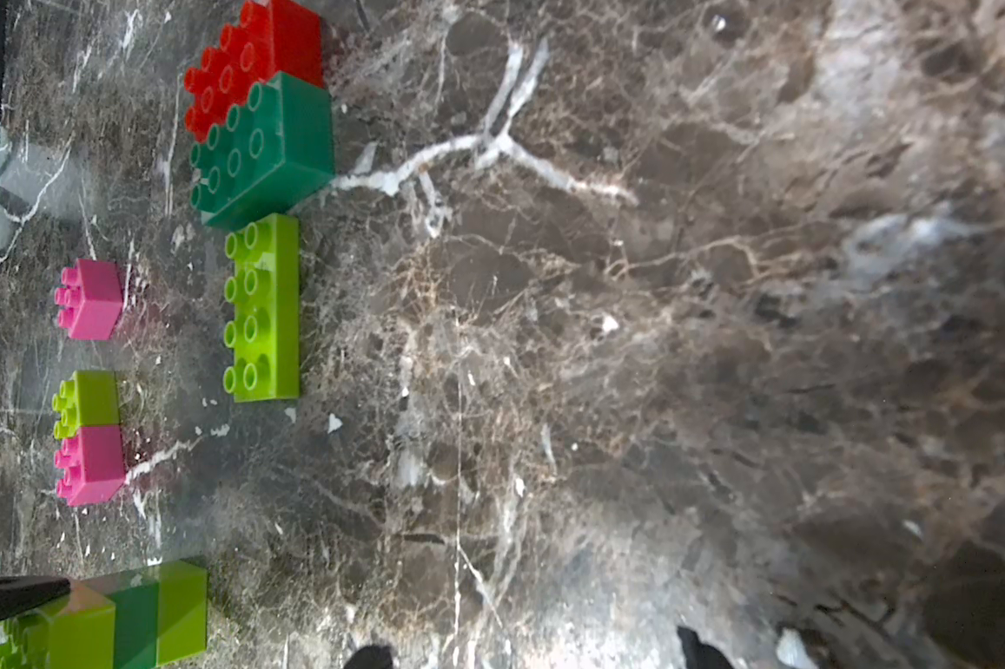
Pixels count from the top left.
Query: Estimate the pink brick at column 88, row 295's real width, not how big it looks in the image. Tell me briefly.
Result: I'd say 38mm.
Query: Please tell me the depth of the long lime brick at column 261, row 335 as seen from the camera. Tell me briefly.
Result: Close to 212mm.
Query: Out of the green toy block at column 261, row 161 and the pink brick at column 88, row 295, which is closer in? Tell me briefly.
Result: It's the green toy block.
